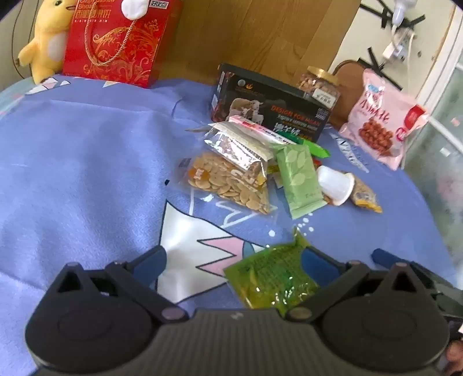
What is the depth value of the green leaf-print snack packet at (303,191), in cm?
Depth: 22.9 cm.
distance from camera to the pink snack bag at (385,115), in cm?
Its depth is about 46.3 cm.
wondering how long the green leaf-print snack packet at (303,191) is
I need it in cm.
around 8.0 cm
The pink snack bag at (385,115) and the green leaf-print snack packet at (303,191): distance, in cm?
That's roughly 46.9 cm.
